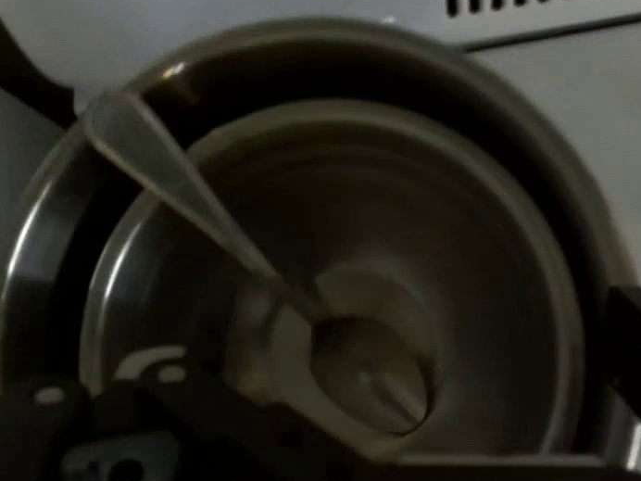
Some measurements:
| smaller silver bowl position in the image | 410,240 |
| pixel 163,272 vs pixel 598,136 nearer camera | Pixel 163,272 |
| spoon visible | Yes |
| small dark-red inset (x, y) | Not in frame |
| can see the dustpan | No |
